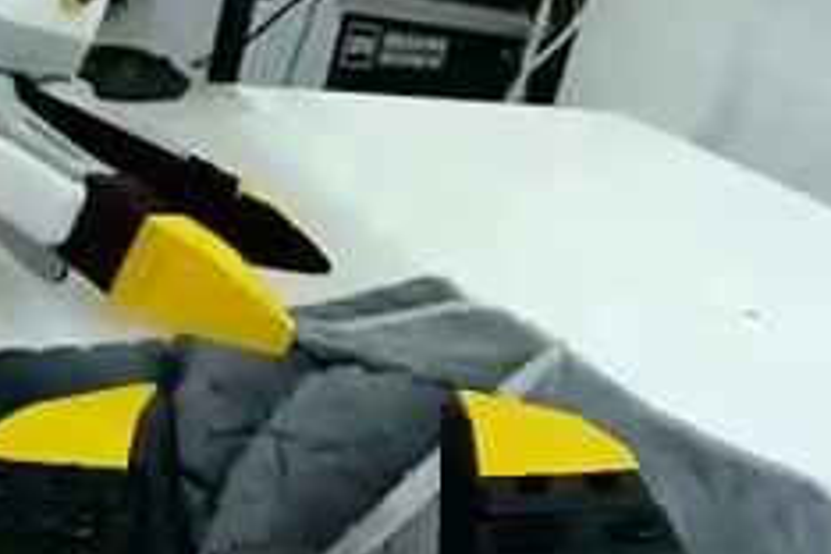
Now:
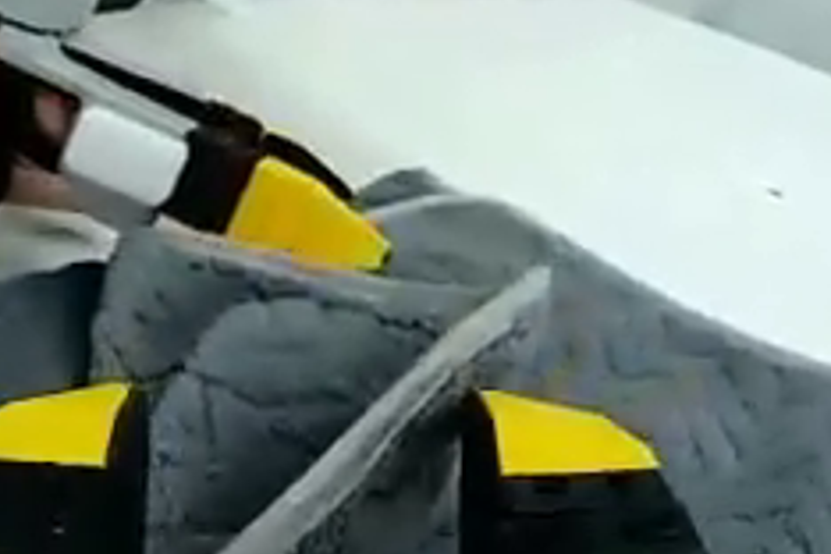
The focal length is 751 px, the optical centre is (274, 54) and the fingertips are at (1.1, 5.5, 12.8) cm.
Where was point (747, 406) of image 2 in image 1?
[708, 495]
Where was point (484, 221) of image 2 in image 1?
[496, 328]
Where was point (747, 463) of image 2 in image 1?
[703, 536]
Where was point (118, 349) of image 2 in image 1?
[194, 410]
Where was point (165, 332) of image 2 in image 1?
[236, 398]
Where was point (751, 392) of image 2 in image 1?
[712, 484]
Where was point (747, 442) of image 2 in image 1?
[703, 521]
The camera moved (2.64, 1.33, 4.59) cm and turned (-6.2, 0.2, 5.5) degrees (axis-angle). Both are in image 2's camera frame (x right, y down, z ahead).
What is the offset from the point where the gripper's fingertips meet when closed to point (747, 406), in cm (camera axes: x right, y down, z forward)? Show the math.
Match in image 1: (708, 495)
Lens distortion: too large to triangulate
Depth: about 17.7 cm
Right of the camera: about 14.4 cm
Down from the camera: about 10.7 cm
Offset = (right, down, depth) - fingertips = (14.4, 10.7, 17.7) - (1.1, 5.5, 12.8) = (13.3, 5.2, 4.9) cm
If I closed now, would that point be between the fingertips? no
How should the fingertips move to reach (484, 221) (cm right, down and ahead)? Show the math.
Match in image 1: (496, 328)
Lens distortion: too large to triangulate
Depth: about 27.5 cm
Right of the camera: about 8.0 cm
Down from the camera: about 6.4 cm
Offset = (right, down, depth) - fingertips = (8.0, 6.4, 27.5) - (1.1, 5.5, 12.8) = (6.9, 0.9, 14.7) cm
If I closed now, would that point be between the fingertips? no
